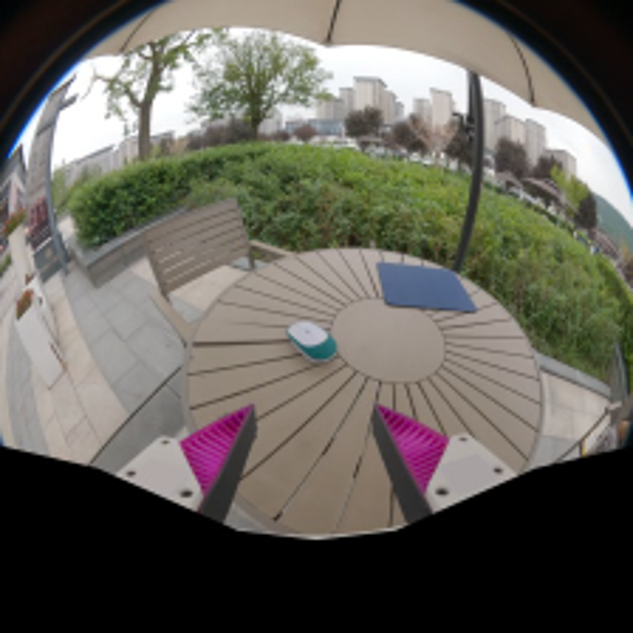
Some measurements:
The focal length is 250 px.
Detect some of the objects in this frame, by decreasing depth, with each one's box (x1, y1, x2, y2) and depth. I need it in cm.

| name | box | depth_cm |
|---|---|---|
| brown slatted chair | [144, 198, 291, 342] | 90.9 |
| dark blue mouse pad | [376, 263, 478, 314] | 59.6 |
| white and teal mouse | [288, 322, 336, 362] | 40.8 |

